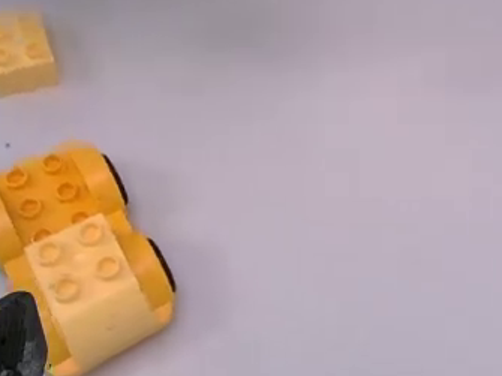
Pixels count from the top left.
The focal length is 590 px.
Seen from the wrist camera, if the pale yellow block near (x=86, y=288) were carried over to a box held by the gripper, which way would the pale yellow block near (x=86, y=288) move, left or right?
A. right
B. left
A. right
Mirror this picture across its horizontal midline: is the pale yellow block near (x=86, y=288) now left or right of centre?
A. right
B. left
B. left
